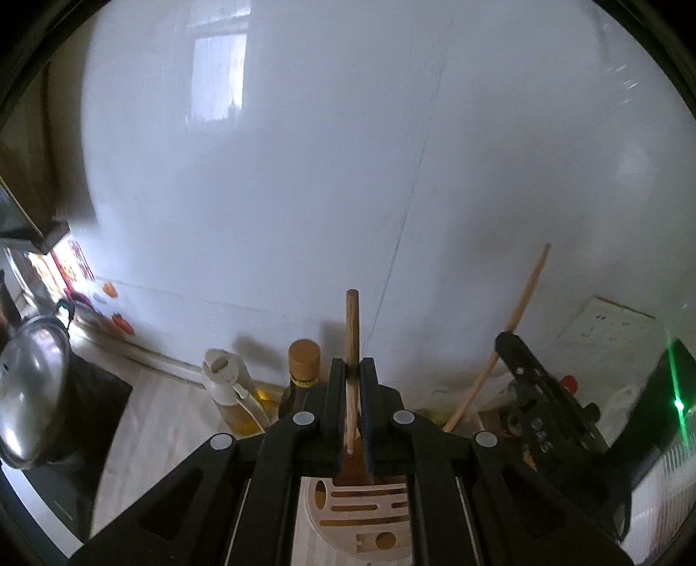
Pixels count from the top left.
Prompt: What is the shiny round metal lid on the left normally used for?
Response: It is normally used to cover a pot while cooking.

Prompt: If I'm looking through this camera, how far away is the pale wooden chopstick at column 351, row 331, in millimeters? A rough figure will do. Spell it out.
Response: One hundred twenty-five millimetres.

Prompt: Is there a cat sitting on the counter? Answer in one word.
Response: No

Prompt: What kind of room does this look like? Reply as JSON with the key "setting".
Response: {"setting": "kitchen"}

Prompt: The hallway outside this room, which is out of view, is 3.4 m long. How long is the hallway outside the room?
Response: 3.4 m long

